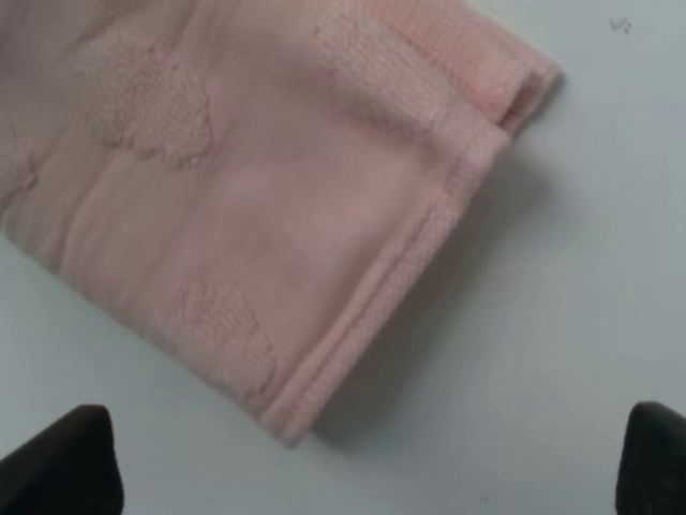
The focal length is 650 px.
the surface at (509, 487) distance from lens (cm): 18.6
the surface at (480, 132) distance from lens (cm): 15.3
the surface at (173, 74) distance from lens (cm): 17.4
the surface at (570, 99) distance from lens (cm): 16.6
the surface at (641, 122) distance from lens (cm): 16.3
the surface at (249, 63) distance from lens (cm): 16.9
